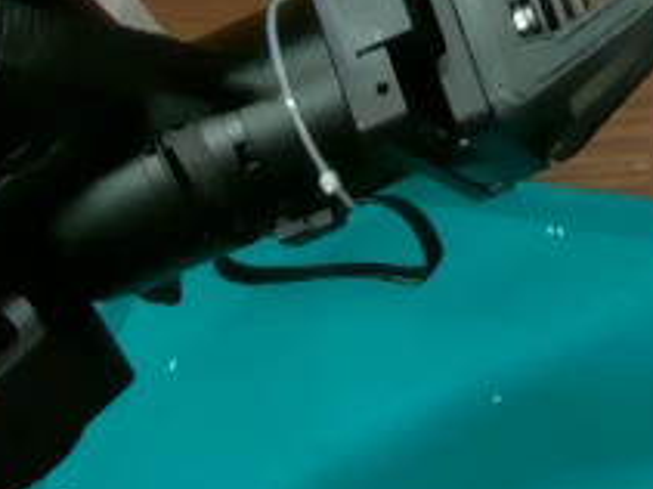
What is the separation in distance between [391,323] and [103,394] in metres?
0.270

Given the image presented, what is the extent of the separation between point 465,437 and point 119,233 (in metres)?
0.262

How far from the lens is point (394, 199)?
1.710 feet

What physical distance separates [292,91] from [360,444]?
29.7 centimetres

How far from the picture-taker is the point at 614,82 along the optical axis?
253 mm

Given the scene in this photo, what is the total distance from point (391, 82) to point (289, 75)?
3.5 cm

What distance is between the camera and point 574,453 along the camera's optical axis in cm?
45.5

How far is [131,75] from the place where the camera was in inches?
10.11

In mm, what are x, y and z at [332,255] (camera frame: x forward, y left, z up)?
(583, -6, -7)

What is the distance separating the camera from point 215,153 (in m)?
0.261

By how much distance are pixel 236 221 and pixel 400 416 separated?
26.5 centimetres

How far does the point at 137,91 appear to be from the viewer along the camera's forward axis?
259 millimetres

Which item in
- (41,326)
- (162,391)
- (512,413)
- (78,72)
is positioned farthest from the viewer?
(162,391)

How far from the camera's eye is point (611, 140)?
53.1 cm

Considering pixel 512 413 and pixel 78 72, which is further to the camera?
pixel 512 413

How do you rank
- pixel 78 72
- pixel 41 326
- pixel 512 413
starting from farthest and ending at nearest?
pixel 512 413
pixel 41 326
pixel 78 72

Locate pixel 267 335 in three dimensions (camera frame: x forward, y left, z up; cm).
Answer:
(57.7, 3.0, -5.1)

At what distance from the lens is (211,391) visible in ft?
1.891

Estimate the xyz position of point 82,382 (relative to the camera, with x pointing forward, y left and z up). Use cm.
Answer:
(28.3, 6.2, -3.7)

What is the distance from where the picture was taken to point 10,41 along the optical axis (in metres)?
0.233

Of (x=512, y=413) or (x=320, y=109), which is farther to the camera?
(x=512, y=413)
